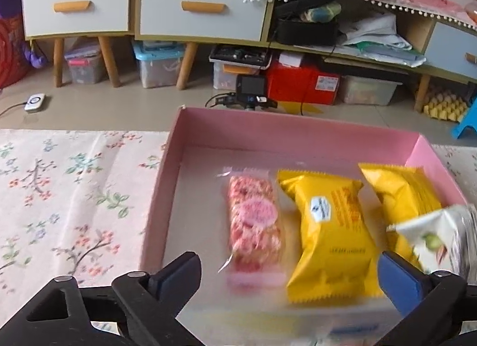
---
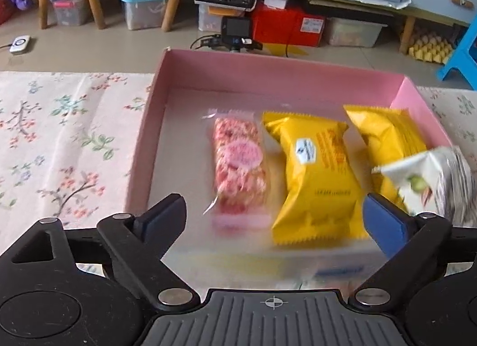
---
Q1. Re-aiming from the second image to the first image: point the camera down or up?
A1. up

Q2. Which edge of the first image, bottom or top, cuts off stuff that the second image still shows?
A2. bottom

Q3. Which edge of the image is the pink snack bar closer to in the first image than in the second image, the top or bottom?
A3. bottom

